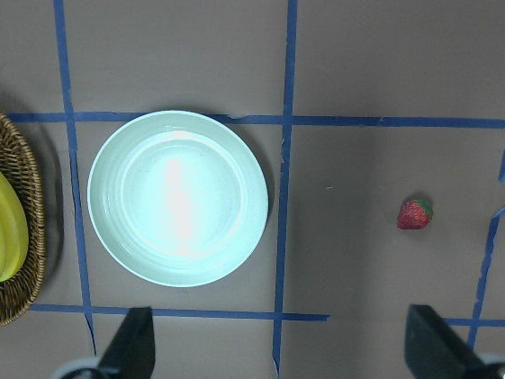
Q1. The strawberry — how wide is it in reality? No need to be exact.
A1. The true width of the strawberry is 3 centimeters.

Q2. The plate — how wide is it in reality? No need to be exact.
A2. The true width of the plate is 20 centimeters.

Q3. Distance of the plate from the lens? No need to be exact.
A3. Measured from the camera, the plate is 47 centimeters away.

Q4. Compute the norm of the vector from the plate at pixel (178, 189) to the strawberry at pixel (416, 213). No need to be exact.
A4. As the crow flies, the plate at pixel (178, 189) to the strawberry at pixel (416, 213) is 26 centimeters.

